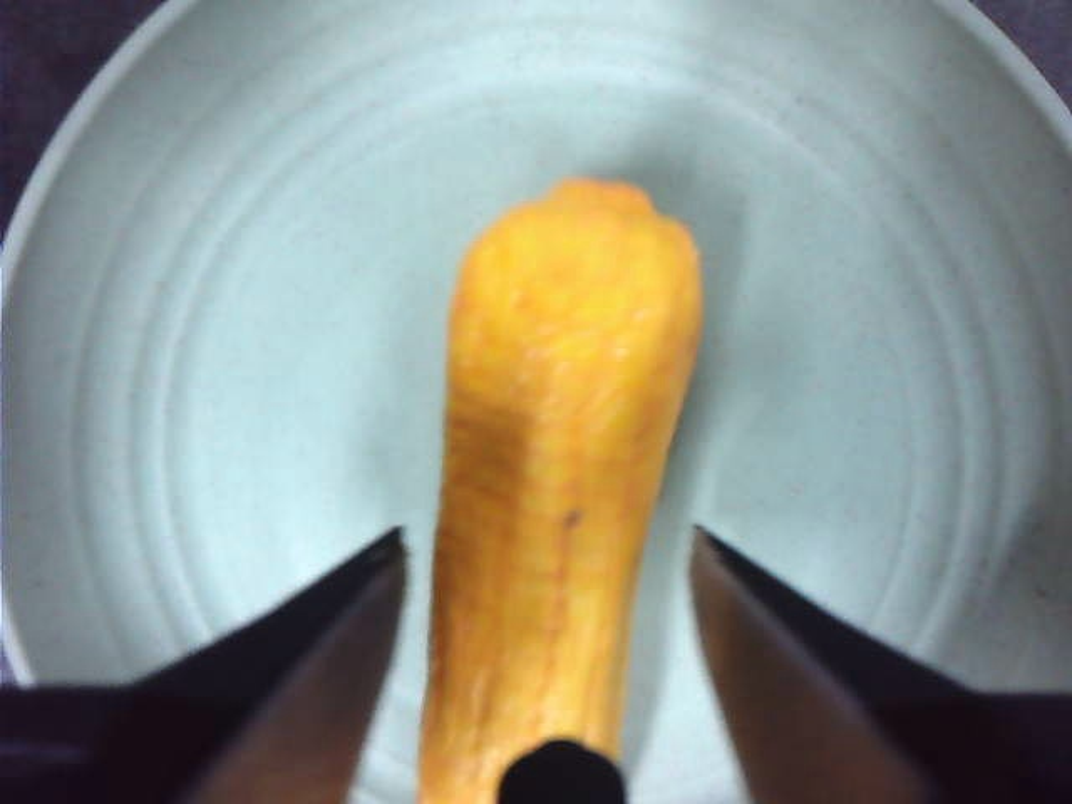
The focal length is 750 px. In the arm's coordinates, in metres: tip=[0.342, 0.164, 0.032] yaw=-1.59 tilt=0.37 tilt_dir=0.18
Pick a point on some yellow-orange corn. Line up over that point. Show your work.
Yellow-orange corn: pixel (561, 503)
Going straight down, the gripper lands at: (548, 545)
Error right in the image ≈ 0.004 m
Error up in the image ≈ 0.011 m
Image right, in the arm's axes = (cos(yaw), sin(yaw)) = (cos(-1.59), sin(-1.59)) = (-0.019, -1.000)
Image up, in the arm's axes = (-sin(yaw), cos(yaw)) = (1.000, -0.019)
Move = error right · image right + error up · image up = 0.004 · (-0.019, -1.000) + 0.011 · (1.000, -0.019) = (0.011, -0.004) m
Goal = tip + move = (0.342, 0.164) + (0.011, -0.004) = (0.353, 0.160) m
Distance to move = √(0.011² + (-0.004)²) = 0.012 m
Lined up before moving (within 0.02 m)? 0.012 < 0.02, so yes
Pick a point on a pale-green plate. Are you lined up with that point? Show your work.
Pale-green plate: pixel (201, 335)
Going straight down, the gripper lands at: (548, 545)
Error right in the image ≈ -0.070 m
Error up in the image ≈ 0.038 m
Image right, in the arm's axes = (cos(yaw), sin(yaw)) = (cos(-1.59), sin(-1.59)) = (-0.019, -1.000)
Image up, in the arm's axes = (-sin(yaw), cos(yaw)) = (1.000, -0.019)
Move = error right · image right + error up · image up = -0.070 · (-0.019, -1.000) + 0.038 · (1.000, -0.019) = (0.039, 0.069) m
Goal = tip + move = (0.342, 0.164) + (0.039, 0.069) = (0.381, 0.233) m
Distance to move = √(0.039² + 0.069²) = 0.079 m
Lined up (within 0.02 m)? 0.079 ≥ 0.02, so no
